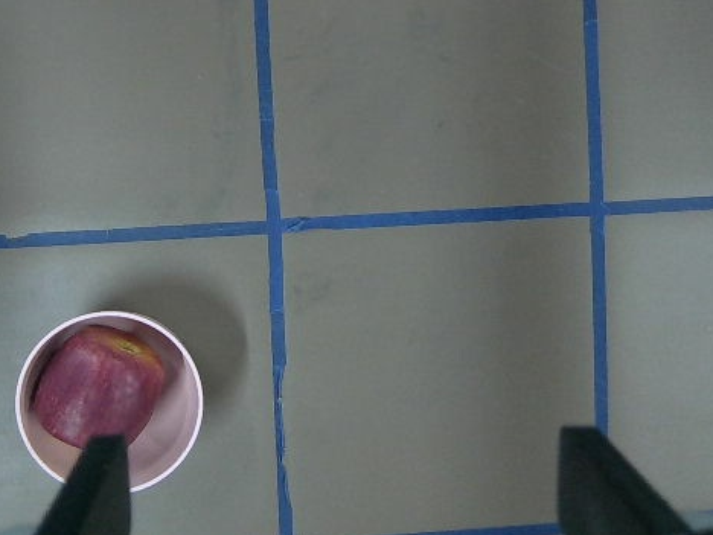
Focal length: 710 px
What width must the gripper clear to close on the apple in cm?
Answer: 7.8
